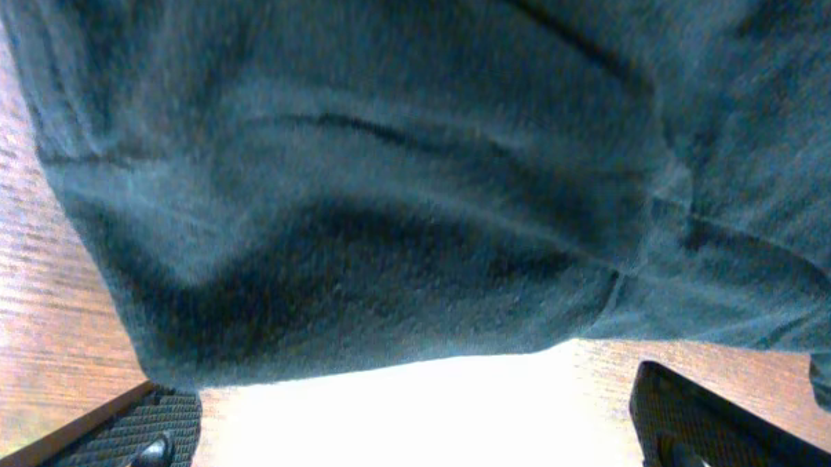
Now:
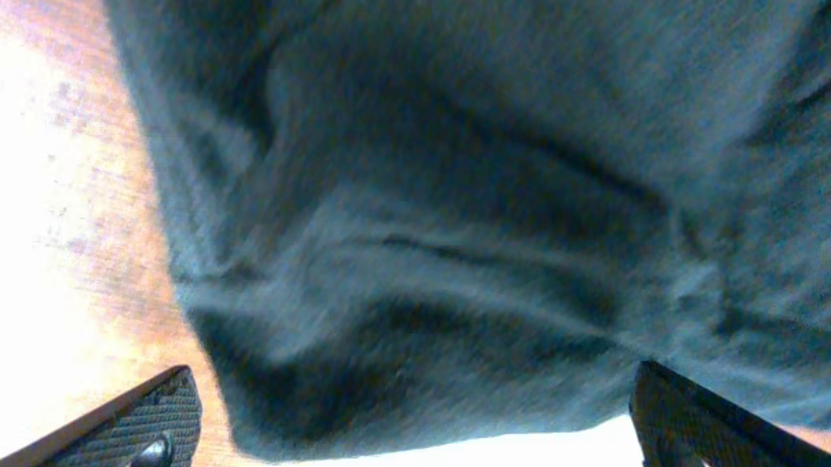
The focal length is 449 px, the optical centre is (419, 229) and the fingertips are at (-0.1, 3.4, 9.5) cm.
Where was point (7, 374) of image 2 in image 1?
out of view
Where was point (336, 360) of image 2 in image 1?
[262, 274]
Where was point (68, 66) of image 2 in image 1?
out of view
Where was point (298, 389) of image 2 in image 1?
[215, 306]
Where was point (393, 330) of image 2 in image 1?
[330, 239]
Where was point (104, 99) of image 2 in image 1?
out of view
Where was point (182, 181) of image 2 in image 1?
[34, 11]
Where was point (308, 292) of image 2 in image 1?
[220, 182]
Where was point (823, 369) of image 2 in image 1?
[776, 288]
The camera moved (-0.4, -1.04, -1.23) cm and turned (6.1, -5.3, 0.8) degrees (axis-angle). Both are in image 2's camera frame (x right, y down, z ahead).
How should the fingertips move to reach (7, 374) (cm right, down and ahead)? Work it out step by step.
In image 1: out of view, so can't triangulate
Estimated depth ≈ 10.1 cm
Right of the camera = (x − centre x) × depth / focal length = (7 − 419) × 10.1 / 449 = -9.3 cm
Down from the camera = (y − centre y) × depth / focal length = (374 − 229) × 10.1 / 449 = 3.3 cm
From the fingertips = (right, down, depth) − fingertips = (-9.3, 3.3, 10.1) − (-0.1, 3.4, 9.5) = (-9.2, -0.1, 0.6) cm
Between the fingers? no
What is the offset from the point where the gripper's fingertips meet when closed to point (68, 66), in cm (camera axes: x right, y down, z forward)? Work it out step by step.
In image 1: out of view, so can't triangulate
Estimated depth ≈ 7.7 cm
Right of the camera = (x − centre x) × depth / focal length = (68 − 419) × 7.7 / 449 = -6.0 cm
Down from the camera = (y − centre y) × depth / focal length = (66 − 229) × 7.7 / 449 = -2.8 cm
From the fingertips = (right, down, depth) − fingertips = (-6.0, -2.8, 7.7) − (-0.1, 3.4, 9.5) = (-5.9, -6.2, -1.8) cm
Between the fingers? no
